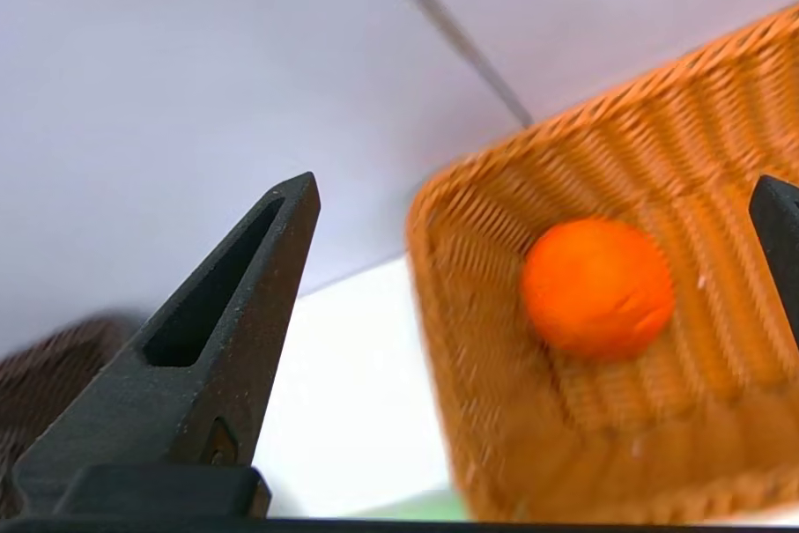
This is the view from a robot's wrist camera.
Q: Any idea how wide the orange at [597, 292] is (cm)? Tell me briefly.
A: The width across the orange at [597, 292] works out to 7.3 cm.
